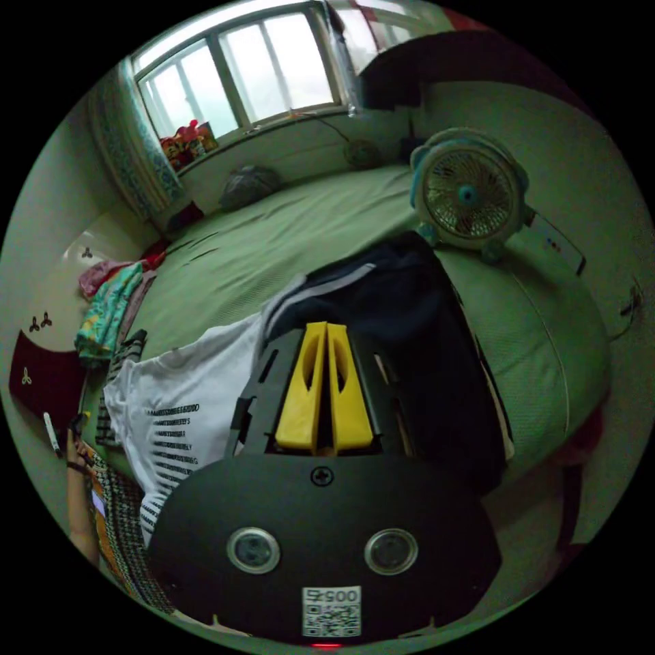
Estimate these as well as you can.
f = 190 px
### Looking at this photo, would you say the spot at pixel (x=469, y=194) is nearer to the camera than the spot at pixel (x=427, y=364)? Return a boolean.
false

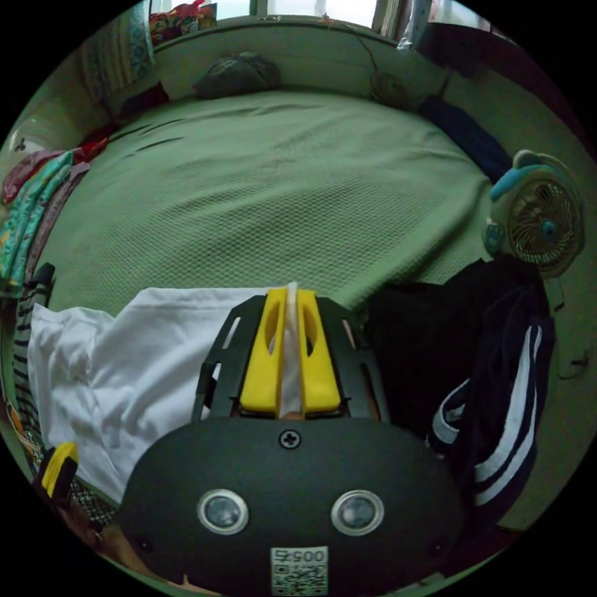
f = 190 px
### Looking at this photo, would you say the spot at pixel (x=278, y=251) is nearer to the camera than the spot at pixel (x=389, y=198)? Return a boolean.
true

